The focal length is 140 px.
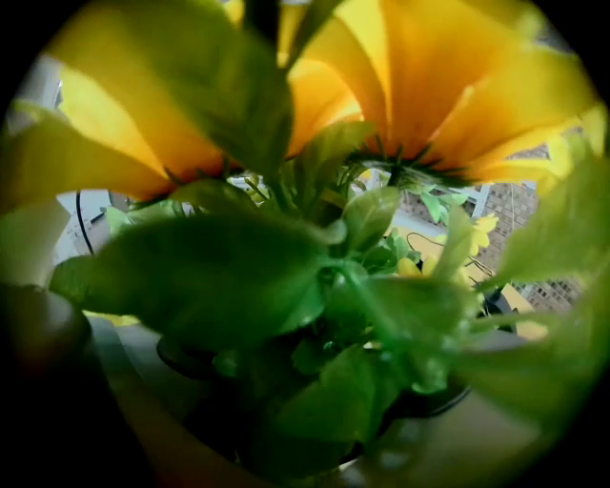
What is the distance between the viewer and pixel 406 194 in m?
1.490

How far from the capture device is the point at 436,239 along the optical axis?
16.96 inches

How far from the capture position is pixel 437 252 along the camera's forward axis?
0.343 meters

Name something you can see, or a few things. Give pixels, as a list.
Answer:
- dark pot [448, 395]
